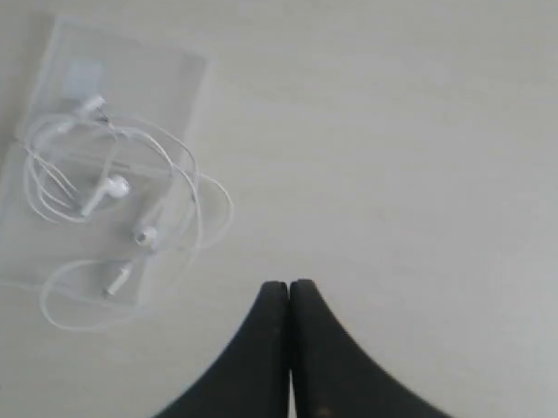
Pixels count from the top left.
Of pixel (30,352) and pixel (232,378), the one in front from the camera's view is pixel (232,378).
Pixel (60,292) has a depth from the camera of 31.3 cm.
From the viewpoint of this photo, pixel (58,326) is 31.2 cm away.
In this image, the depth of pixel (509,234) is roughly 32.9 cm.
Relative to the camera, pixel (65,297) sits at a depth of 31.3 cm.
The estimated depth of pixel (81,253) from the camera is 31.4 cm.
